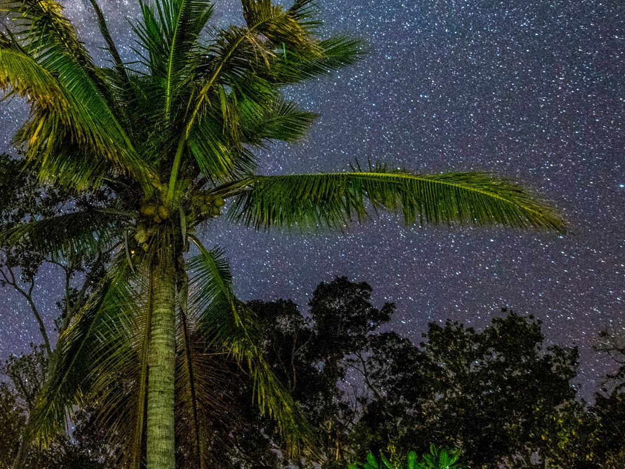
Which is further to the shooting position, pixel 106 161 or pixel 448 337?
pixel 448 337

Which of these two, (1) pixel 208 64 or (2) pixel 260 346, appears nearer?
(1) pixel 208 64

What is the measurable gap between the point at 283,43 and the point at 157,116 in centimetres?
176

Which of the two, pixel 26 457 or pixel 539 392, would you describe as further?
pixel 539 392

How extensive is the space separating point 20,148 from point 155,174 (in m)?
1.70

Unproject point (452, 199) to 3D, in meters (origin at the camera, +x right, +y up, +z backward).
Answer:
(1.41, 0.42, -7.42)

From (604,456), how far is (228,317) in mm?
10172

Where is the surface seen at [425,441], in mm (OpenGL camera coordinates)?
(2366, -4825, -16479)

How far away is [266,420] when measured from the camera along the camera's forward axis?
16.2m

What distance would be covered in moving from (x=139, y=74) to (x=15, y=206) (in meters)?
6.93

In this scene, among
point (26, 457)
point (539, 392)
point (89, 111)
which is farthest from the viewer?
point (539, 392)

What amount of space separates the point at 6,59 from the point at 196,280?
3.83 metres

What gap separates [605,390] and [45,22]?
13.1 meters

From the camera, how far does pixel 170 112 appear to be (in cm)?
723

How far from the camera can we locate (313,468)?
1438 cm

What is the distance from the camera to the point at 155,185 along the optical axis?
7.31 m

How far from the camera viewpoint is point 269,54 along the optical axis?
6566 millimetres

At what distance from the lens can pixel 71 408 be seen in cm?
805

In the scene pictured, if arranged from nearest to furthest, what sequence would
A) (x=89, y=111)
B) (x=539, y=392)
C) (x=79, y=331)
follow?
(x=89, y=111)
(x=79, y=331)
(x=539, y=392)

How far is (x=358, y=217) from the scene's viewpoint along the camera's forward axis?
7.82 m

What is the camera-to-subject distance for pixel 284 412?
8051 millimetres

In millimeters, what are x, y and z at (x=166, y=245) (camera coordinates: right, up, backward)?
(-1779, -134, -7319)

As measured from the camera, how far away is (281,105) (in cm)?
888
